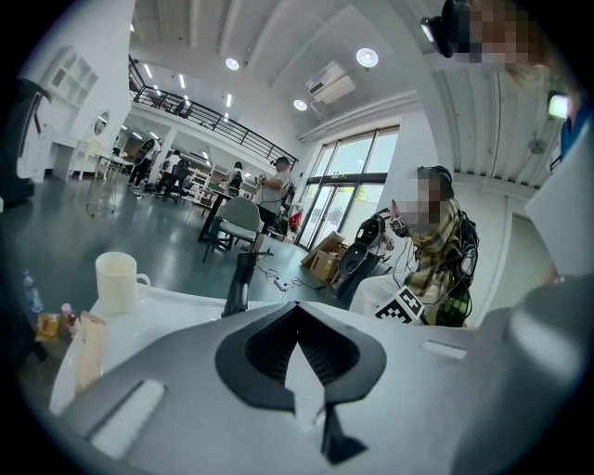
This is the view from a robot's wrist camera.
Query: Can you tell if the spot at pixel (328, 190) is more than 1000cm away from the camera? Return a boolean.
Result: False
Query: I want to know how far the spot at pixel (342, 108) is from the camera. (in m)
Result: About 4.085m
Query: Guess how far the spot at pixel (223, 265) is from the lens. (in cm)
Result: About 146.9cm
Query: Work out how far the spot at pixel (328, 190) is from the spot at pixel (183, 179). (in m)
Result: About 4.401m
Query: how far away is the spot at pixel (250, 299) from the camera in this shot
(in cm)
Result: About 113.8cm
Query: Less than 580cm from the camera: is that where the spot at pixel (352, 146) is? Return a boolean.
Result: True
